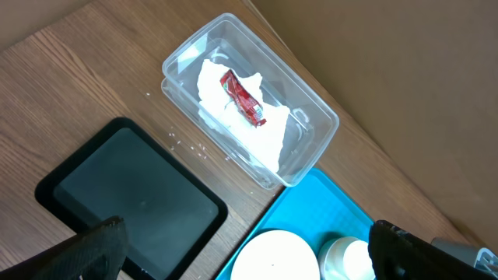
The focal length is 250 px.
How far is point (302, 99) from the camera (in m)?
0.540
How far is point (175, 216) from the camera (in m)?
0.472
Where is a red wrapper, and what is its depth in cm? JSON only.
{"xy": [250, 107], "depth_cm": 53.1}
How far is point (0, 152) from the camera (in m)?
0.410
